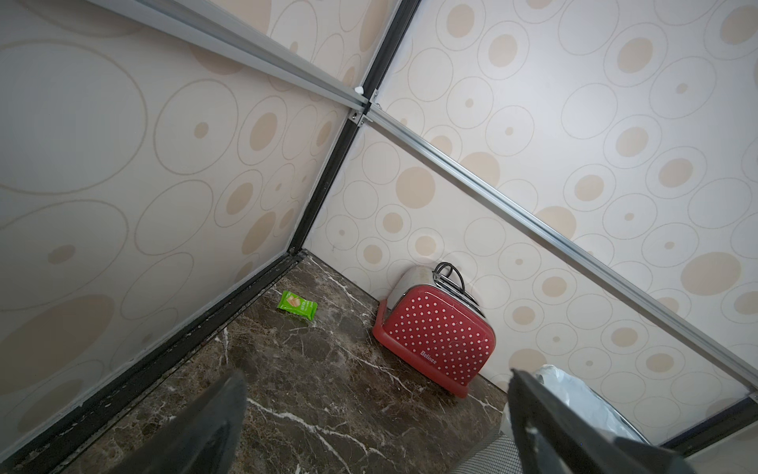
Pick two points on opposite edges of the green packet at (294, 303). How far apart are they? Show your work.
Physical span ≈ 8.1 cm
Endpoints: (280, 298), (315, 312)
Span in the image = sqrt((315 - 280)^2 + (312 - 298)^2) = 38 px
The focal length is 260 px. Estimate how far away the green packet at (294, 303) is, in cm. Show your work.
Distance = focal length * physical span / span in the image = 260 * 8.1 / 38 = 55.4 cm
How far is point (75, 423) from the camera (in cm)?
32.6
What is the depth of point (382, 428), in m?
0.493
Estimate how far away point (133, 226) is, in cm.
27.7
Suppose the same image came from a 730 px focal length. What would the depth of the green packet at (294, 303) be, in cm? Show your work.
Distance = focal length * physical span / span in the image = 730 * 8.1 / 38 = 155.6 cm
